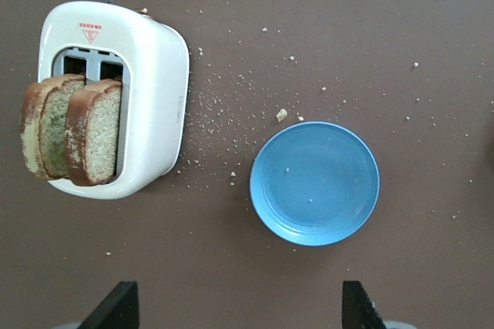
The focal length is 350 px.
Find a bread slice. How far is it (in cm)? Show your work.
Location: (46, 99)
Edge pixels: (37, 177), (57, 76)
Size in the image = sqrt((57 - 37)^2 + (177 - 76)^2) = 103 px
Real size ≈ 10.3 cm
Distance = focal length * real size / size in the image = 350 * 10.3 / 103 = 35.0 cm
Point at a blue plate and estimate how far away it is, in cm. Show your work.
Location: (315, 176)
Edge pixels: (250, 183), (379, 183)
Size in the image = 379 - 250 = 129 px
Real size ≈ 19.7 cm
Distance = focal length * real size / size in the image = 350 * 19.7 / 129 = 53.4 cm
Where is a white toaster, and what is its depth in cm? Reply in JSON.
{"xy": [104, 41], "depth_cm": 36.8}
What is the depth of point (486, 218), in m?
0.555
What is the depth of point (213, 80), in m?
0.529
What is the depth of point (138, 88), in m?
0.378
